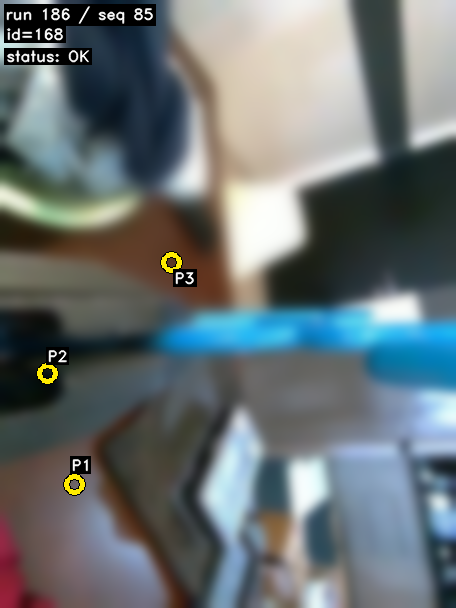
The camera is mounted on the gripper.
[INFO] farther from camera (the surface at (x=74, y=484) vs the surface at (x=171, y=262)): surface at (x=171, y=262)
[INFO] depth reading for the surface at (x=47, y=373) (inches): 2.6
